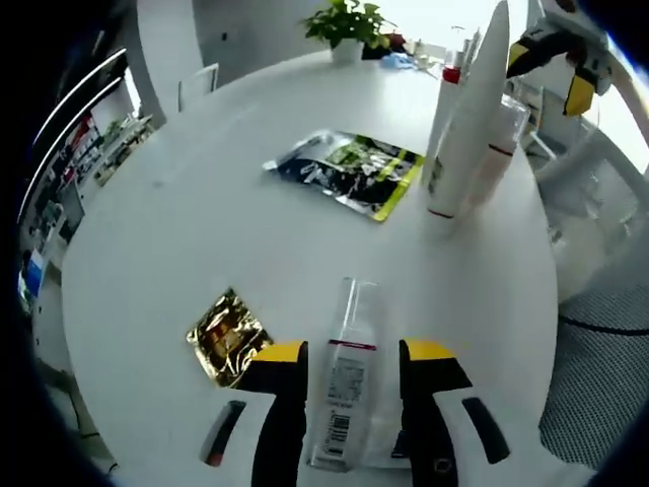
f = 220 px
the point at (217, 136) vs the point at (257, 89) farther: The point at (257, 89)
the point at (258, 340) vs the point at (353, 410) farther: The point at (258, 340)
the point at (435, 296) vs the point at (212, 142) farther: The point at (212, 142)
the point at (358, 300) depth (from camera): 132 mm
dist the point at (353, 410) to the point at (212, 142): 437 mm
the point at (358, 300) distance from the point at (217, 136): 403 mm
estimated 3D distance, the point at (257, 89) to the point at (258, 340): 702 mm
